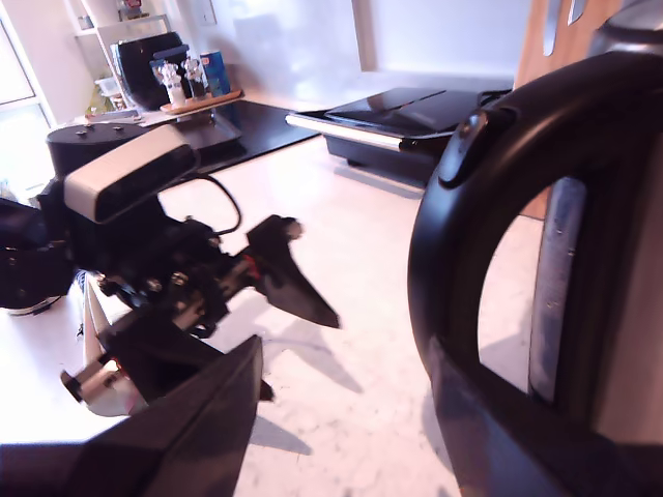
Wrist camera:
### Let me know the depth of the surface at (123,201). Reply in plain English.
The depth is 24.6 centimetres.

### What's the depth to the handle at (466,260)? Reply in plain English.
Close to 18.5 centimetres.

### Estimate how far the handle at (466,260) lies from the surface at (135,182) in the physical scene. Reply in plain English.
My estimate is 17.2 centimetres.

